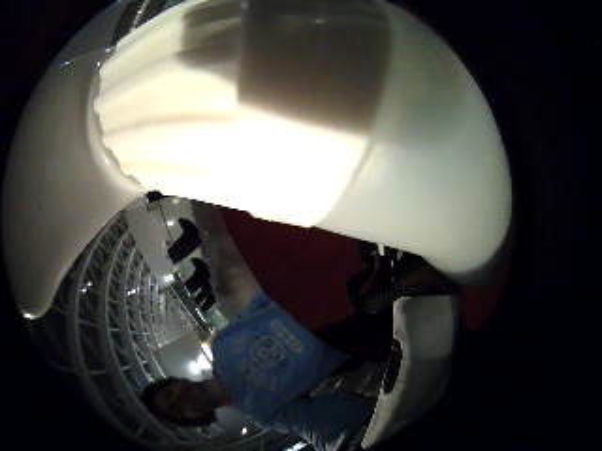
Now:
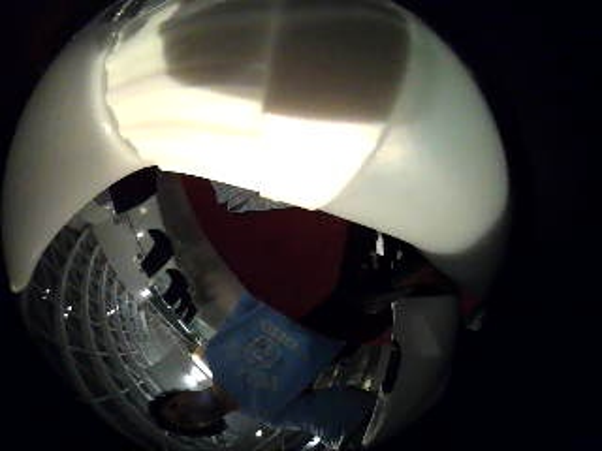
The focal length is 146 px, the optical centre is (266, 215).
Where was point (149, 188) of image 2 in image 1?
hidden
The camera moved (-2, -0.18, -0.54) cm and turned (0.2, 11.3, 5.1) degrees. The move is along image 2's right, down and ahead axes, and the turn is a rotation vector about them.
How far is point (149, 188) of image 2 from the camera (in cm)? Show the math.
Match in image 1: hidden, so can't triangulate
Estimated depth ~ 192.3 cm
